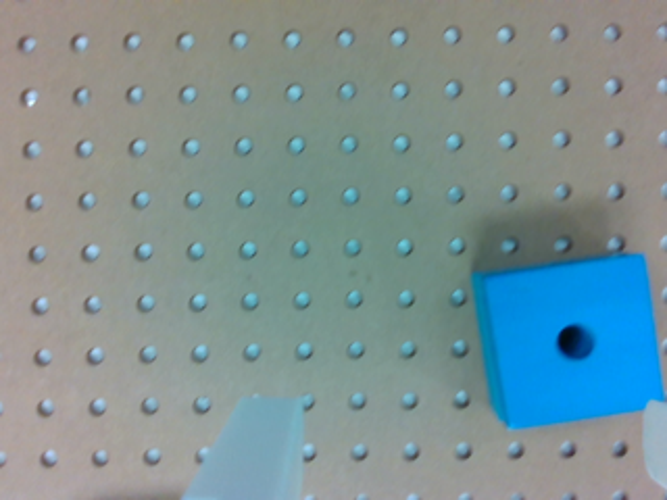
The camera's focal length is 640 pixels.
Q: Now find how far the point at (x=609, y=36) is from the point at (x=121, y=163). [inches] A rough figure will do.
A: 9 inches
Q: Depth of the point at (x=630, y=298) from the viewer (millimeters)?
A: 280 millimeters
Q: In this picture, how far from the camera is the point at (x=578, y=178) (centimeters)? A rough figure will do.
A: 31 centimeters
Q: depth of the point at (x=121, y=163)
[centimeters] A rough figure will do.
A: 31 centimeters
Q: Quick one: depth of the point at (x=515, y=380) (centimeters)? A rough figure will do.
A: 28 centimeters
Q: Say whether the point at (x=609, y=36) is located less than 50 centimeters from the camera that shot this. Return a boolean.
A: true
